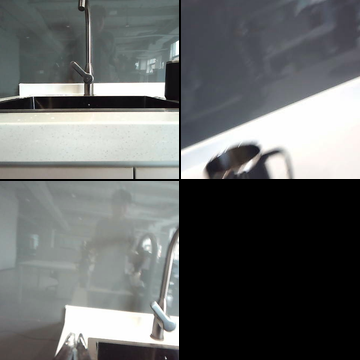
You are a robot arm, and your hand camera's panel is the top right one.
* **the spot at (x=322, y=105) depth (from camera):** 64.3cm
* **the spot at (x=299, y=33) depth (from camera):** 62.3cm
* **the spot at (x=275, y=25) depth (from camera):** 61.3cm
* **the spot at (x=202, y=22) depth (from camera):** 59.6cm
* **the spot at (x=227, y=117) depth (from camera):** 64.7cm
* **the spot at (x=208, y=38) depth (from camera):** 60.4cm
